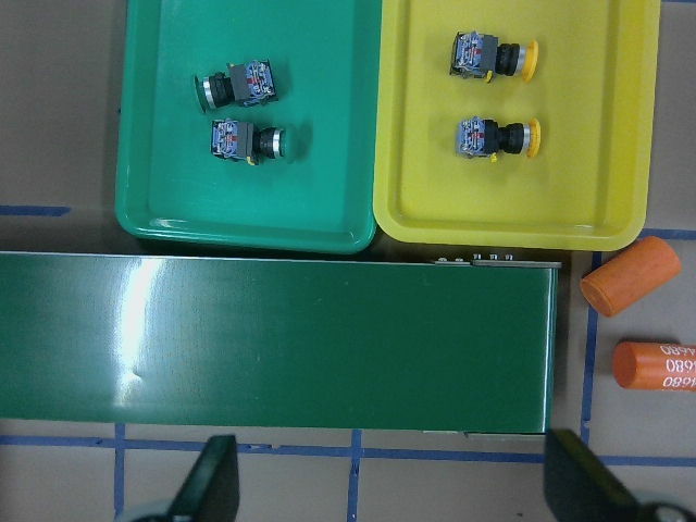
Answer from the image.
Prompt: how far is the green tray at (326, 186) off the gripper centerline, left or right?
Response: left: 0.037 m

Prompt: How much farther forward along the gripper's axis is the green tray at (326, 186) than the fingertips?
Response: ~0.363 m

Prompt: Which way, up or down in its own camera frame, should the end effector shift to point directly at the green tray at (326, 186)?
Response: up

